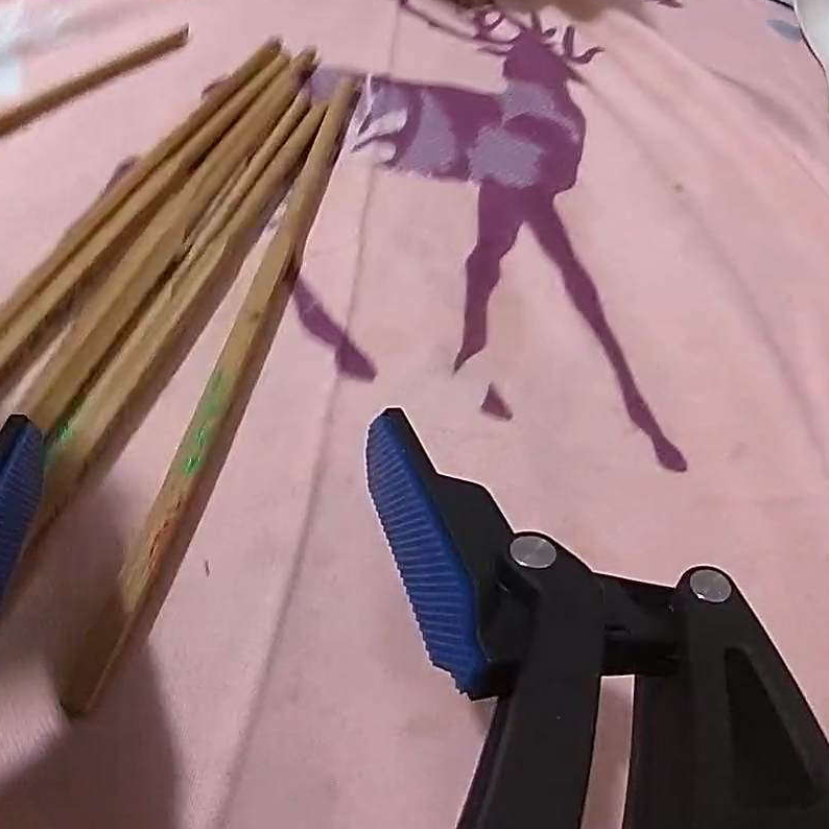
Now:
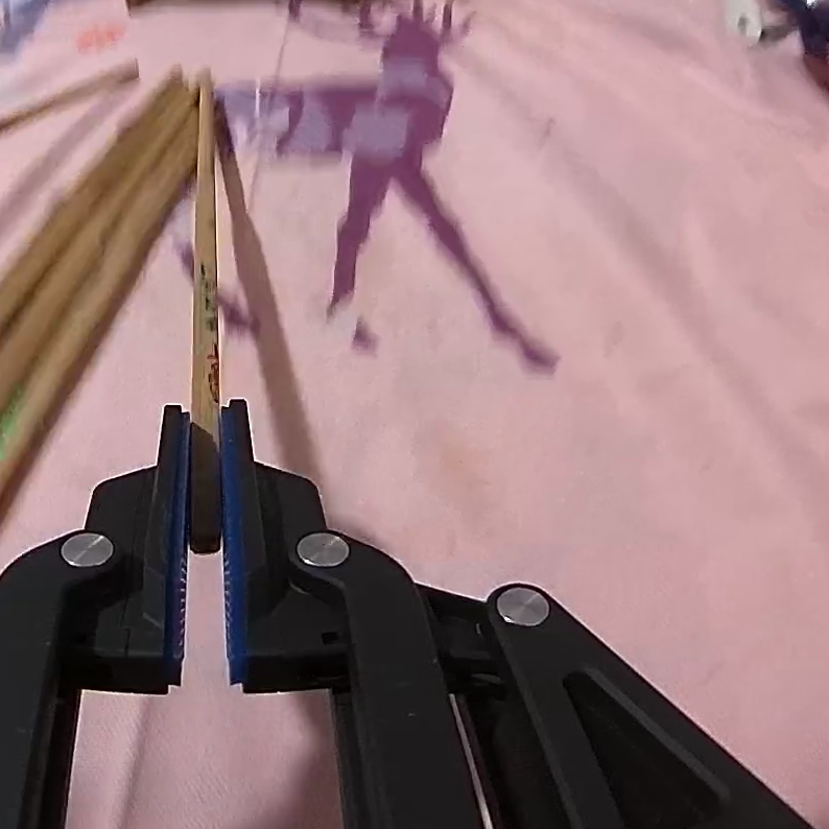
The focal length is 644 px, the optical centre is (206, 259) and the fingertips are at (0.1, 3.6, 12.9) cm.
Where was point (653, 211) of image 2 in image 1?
[773, 307]
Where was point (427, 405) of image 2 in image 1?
[561, 495]
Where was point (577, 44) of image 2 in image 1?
[703, 104]
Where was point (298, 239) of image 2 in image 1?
[420, 270]
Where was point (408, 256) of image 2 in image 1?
[543, 315]
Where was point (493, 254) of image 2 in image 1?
[629, 329]
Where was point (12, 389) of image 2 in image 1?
[71, 398]
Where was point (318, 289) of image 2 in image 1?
[444, 336]
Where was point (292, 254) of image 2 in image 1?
[413, 286]
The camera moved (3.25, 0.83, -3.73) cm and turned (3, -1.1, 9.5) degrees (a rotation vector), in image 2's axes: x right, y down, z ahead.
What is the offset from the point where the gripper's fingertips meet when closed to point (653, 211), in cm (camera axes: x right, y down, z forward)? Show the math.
Same point in image 1: (773, 307)
Lens distortion: too large to triangulate
Depth ≈ 17.5 cm
Right of the camera ≈ 14.7 cm
Down from the camera ≈ -1.6 cm
From the fingertips = (right, down, depth) - fingertips = (14.7, -1.6, 17.5) - (0.1, 3.6, 12.9) = (14.6, -5.2, 4.6) cm
Between the fingers? no
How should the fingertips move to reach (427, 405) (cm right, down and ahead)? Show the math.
Same point in image 1: (561, 495)
Lens distortion: too large to triangulate
Depth ≈ 15.3 cm
Right of the camera ≈ 5.6 cm
Down from the camera ≈ 3.7 cm
From the fingertips = (right, down, depth) - fingertips = (5.6, 3.7, 15.3) - (0.1, 3.6, 12.9) = (5.5, 0.1, 2.4) cm
Between the fingers? no
